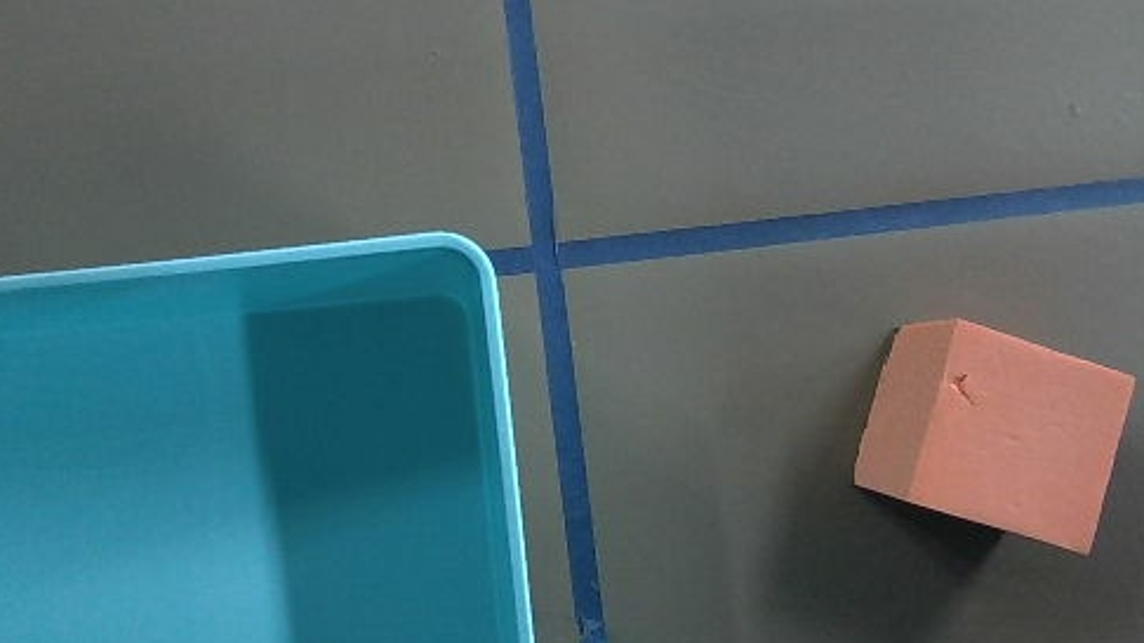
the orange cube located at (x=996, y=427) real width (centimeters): 8
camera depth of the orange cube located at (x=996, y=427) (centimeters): 35
